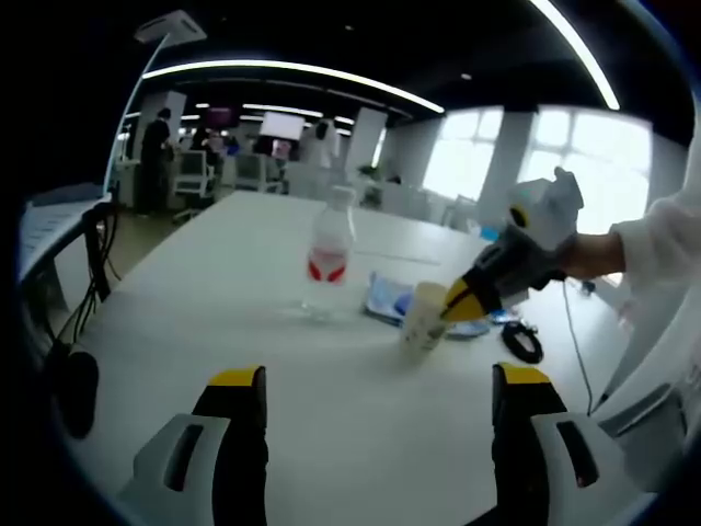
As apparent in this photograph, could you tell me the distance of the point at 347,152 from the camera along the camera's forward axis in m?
5.10

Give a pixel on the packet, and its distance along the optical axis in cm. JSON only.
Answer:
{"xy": [386, 297], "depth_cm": 39.1}

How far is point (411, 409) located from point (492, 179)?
337.8cm

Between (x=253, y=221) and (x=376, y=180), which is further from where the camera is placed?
(x=376, y=180)

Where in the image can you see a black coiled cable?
(519,340)

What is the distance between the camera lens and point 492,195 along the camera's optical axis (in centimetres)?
281.2

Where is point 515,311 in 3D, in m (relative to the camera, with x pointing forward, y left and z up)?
(0.488, -0.348, -0.103)

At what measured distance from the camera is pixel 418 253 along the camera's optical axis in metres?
0.71

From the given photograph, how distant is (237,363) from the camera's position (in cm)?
20.1

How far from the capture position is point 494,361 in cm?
31.6

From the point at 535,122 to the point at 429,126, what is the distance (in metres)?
2.72

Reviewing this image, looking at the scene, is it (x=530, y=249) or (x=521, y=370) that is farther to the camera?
(x=530, y=249)

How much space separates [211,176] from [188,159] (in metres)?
0.40

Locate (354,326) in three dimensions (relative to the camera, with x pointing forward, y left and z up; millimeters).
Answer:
(320, 26, -79)

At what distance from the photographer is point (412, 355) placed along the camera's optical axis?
287 millimetres

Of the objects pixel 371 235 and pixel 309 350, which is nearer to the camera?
pixel 309 350

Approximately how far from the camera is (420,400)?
0.742 feet

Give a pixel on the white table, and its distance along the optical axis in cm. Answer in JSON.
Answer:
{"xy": [219, 329], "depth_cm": 23.2}

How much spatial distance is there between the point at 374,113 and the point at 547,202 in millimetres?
6040

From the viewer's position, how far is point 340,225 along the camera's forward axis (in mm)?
265
